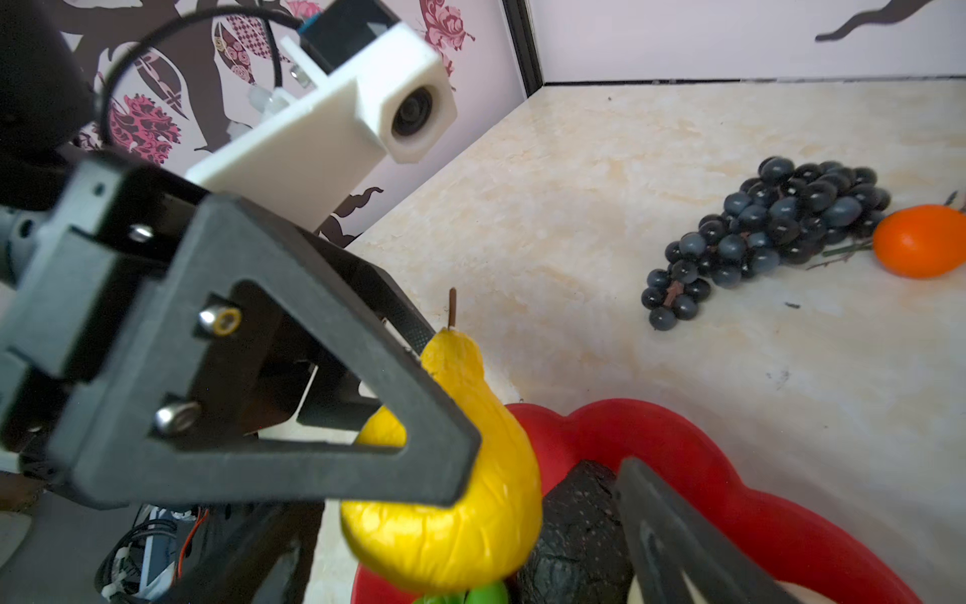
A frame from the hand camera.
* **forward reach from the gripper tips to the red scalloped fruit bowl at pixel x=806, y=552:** 19 mm
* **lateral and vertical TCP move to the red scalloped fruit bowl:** Right: 138 mm / down: 65 mm
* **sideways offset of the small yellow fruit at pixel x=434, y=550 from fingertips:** Left: 9 mm
